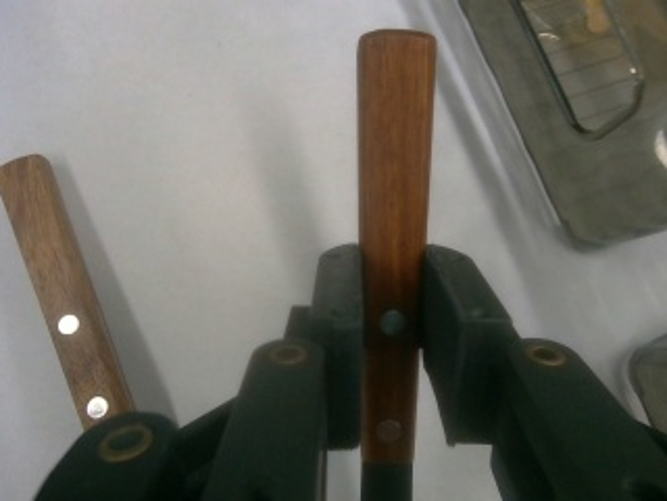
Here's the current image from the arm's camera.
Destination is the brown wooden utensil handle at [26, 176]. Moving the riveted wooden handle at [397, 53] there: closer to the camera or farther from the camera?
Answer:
Farther.
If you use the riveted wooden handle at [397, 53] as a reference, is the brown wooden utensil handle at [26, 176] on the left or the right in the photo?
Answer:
Left.
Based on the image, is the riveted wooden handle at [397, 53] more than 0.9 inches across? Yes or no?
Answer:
No.
